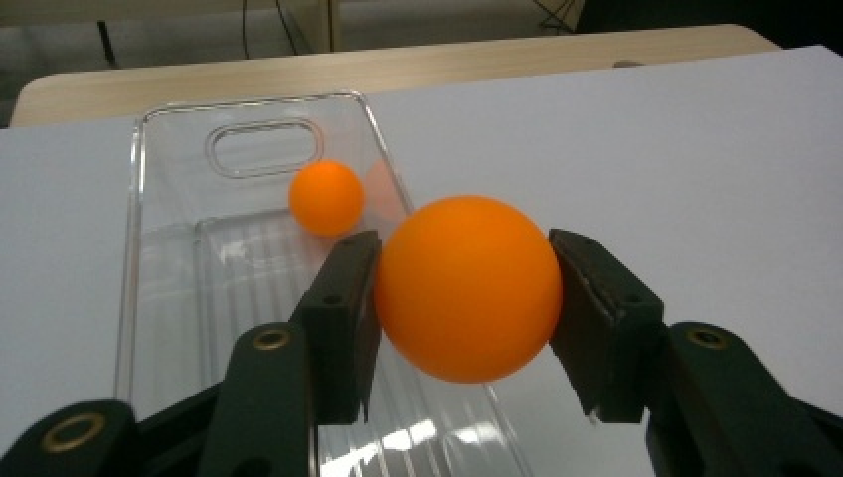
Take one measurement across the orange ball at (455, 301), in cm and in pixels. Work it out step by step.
Real span ≈ 3.4 cm
Edge pixels: (404, 353), (533, 224)
Apparent span = √((533 - 404)² + (353 - 224)²) = 182 px
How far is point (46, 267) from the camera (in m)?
0.216
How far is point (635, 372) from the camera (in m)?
0.067
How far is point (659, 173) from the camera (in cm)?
31.8
